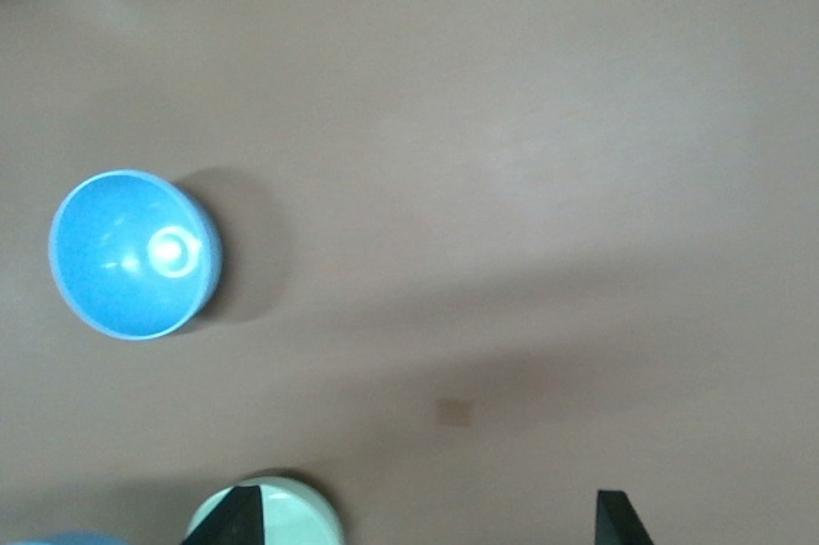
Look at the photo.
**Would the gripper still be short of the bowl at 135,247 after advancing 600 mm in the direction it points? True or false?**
false

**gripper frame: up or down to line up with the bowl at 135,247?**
up

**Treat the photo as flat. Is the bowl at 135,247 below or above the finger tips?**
above

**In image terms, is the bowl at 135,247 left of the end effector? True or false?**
true

